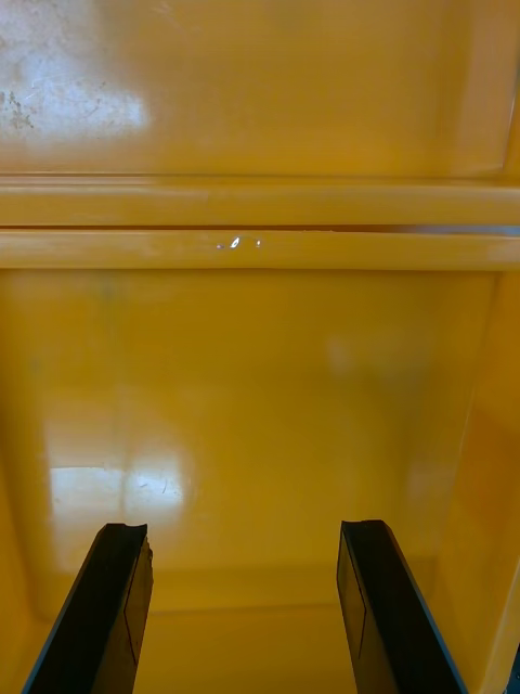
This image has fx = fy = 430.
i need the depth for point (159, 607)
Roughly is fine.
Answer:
0.32m
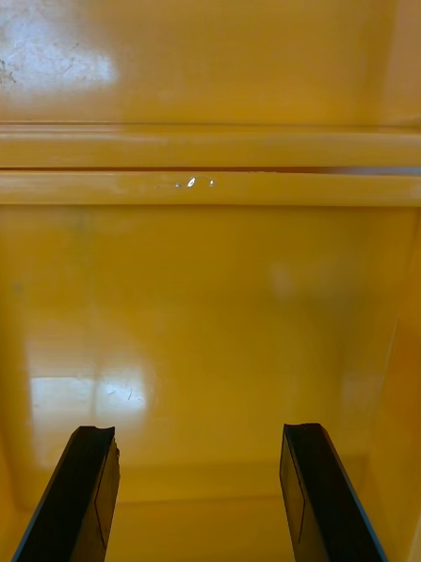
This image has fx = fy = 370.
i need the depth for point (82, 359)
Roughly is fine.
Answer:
0.27m
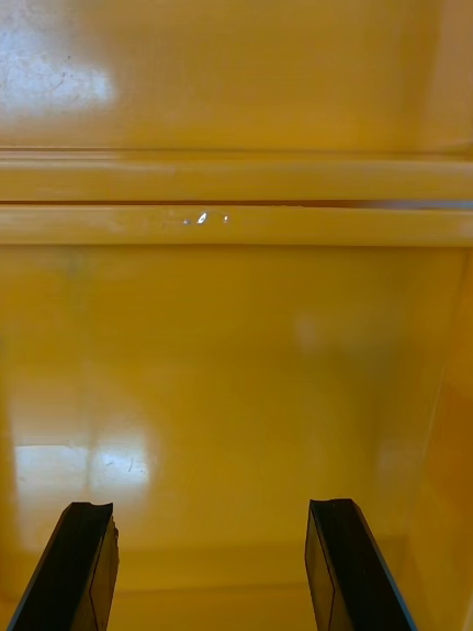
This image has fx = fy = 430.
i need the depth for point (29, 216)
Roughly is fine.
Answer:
0.16m
